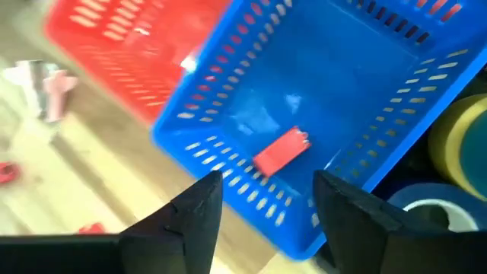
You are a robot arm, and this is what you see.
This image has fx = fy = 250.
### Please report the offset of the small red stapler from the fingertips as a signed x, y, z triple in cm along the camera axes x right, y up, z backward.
(1.0, 0.9, -4.8)

